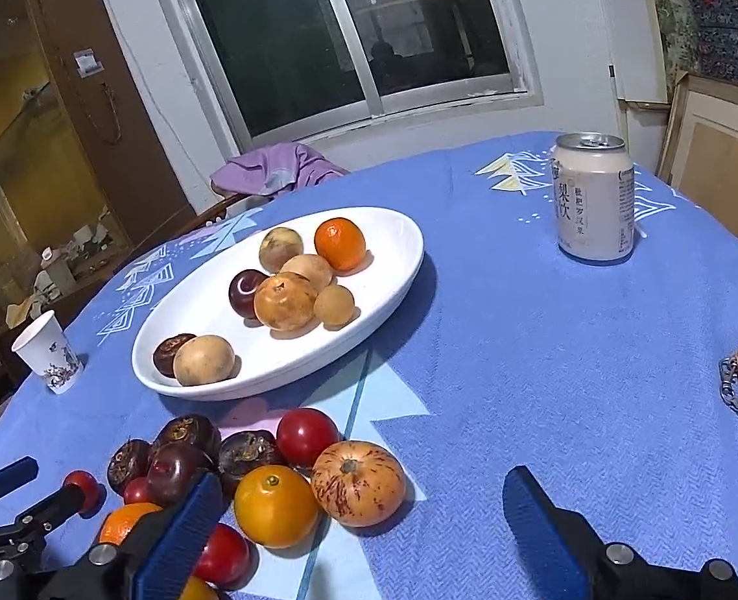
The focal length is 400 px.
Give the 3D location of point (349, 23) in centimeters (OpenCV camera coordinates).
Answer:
(-6.3, -100.9, 119.1)

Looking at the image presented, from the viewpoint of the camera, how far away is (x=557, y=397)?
184mm

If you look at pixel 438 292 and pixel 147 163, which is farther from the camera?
pixel 147 163

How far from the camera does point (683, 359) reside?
0.171m

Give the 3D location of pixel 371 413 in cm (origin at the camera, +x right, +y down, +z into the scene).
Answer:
(0.1, 6.2, 21.4)

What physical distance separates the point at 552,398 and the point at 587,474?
1.90 inches

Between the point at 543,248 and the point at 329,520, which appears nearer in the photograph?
the point at 329,520

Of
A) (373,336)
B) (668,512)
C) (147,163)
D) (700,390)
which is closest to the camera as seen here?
(668,512)

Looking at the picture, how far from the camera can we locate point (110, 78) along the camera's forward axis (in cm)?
106.2

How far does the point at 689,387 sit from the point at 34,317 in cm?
177.3

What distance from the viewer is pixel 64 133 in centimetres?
96.2

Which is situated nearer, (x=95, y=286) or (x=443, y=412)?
(x=443, y=412)

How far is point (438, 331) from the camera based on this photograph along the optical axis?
25.6 cm

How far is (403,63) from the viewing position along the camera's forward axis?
50.42 inches

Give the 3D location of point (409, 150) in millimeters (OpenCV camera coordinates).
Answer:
(142, -535, 1351)

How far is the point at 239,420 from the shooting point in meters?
0.240

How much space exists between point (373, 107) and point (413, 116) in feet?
0.564

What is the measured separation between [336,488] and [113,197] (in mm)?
1328

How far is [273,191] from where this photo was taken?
1152mm

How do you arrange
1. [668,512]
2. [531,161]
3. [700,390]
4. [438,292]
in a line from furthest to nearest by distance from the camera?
[531,161], [438,292], [700,390], [668,512]

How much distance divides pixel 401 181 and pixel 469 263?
0.809 feet

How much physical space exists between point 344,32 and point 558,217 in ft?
4.336

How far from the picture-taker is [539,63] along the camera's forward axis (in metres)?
1.104
